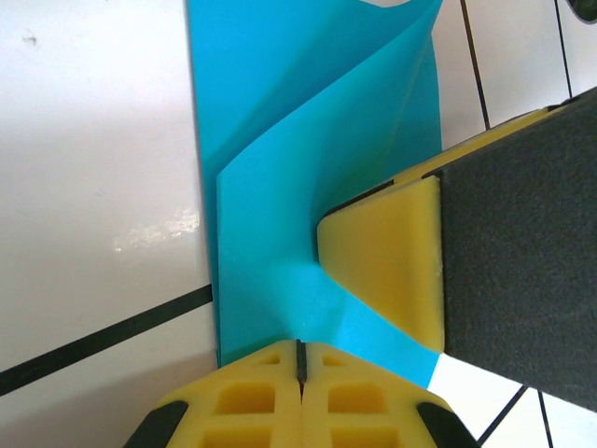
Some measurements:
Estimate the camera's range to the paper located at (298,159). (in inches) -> 3.8 in.
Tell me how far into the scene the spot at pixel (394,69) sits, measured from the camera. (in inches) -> Around 4.7 in.
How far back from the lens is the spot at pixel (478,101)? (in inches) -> It's about 6.1 in away.
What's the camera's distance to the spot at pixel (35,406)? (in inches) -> I'd say 2.6 in.
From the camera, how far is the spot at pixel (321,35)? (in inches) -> About 4.1 in.
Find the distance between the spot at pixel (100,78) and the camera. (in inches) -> Roughly 2.9 in from the viewpoint.
